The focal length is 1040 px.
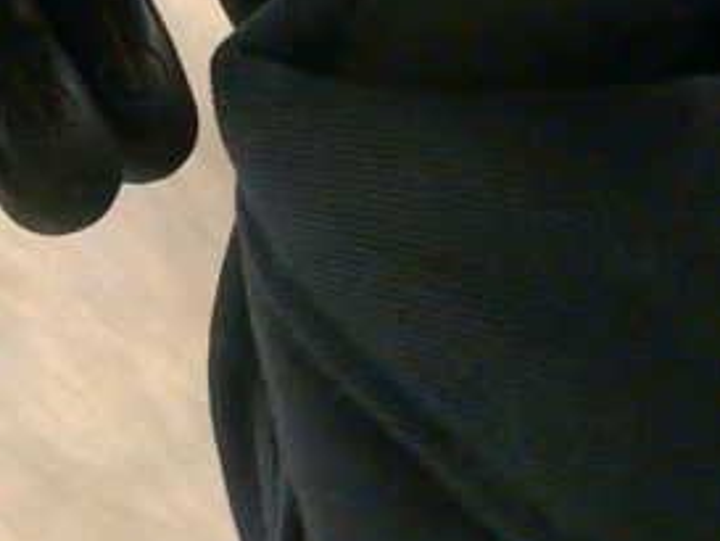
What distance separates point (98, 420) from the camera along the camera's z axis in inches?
28.45

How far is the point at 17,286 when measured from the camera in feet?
2.34

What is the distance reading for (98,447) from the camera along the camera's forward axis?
0.72 m

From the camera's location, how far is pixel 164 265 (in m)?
0.74

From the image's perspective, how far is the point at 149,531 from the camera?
0.73 meters

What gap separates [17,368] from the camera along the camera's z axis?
27.88 inches
